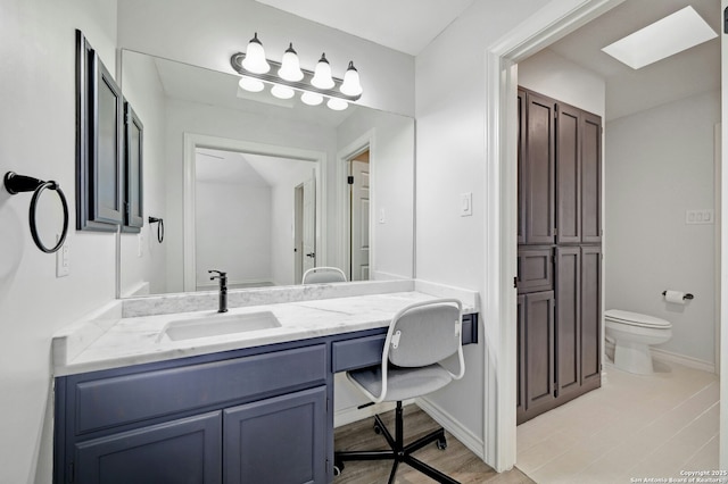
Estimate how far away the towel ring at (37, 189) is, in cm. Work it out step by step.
Edge pixels: (10, 170), (55, 253)
Physical size ≈ 20.8 cm
Size in the image = √((55 - 10)² + (253 - 170)²) = 94 px
Focal length ≈ 310 px
Depth = focal length · physical size / size in the image = 310 · 20.8 / 94 = 68.6 cm
